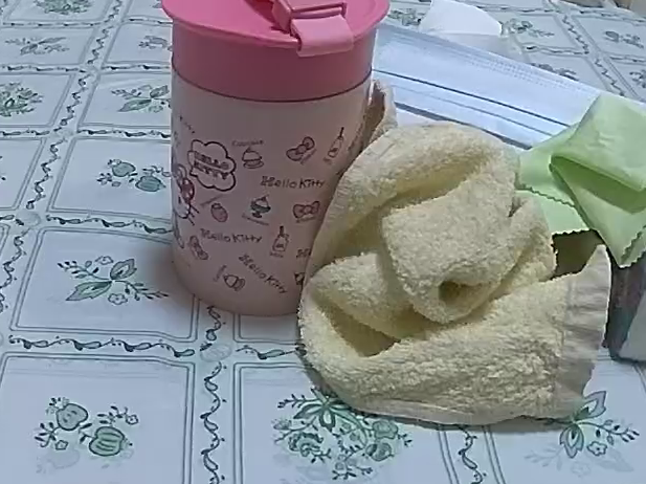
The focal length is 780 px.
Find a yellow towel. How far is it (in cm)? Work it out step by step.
Pixel: (440, 312)
Opposite edges: (313, 250), (607, 302)
Apparent size = √((607 − 313)² + (302 − 250)²) = 299 px
True size ≈ 12.4 cm
Distance from the camera = focal length × true size / apparent size = 780 × 12.4 / 299 = 32.3 cm
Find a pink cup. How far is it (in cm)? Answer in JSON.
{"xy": [270, 52], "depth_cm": 26.9}
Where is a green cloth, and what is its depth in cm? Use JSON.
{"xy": [625, 175], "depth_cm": 33.6}
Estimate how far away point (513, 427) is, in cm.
32.0
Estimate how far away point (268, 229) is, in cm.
32.2
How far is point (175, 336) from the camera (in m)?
0.331
